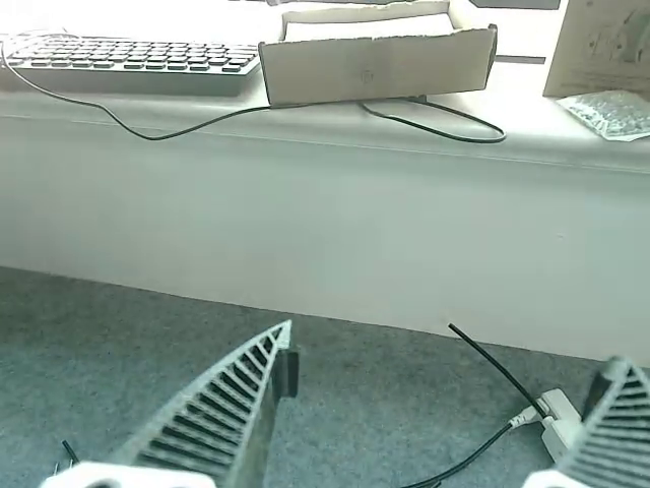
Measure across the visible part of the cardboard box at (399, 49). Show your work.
True size ≈ 18.3 cm
Endpoints: (261, 58), (495, 43)
Size in pixels = √((495 - 261)² + (58 - 43)²) = 234 px
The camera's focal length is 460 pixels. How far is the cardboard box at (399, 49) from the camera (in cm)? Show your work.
Depth = focal length × true size / size in pixels = 460 × 18.3 / 234 = 36.0 cm
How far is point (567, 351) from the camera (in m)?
0.513
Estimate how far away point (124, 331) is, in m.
0.553
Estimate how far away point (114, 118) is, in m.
0.412
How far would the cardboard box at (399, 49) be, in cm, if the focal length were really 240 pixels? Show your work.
Depth = focal length × true size / size in pixels = 240 × 18.3 / 234 = 18.8 cm
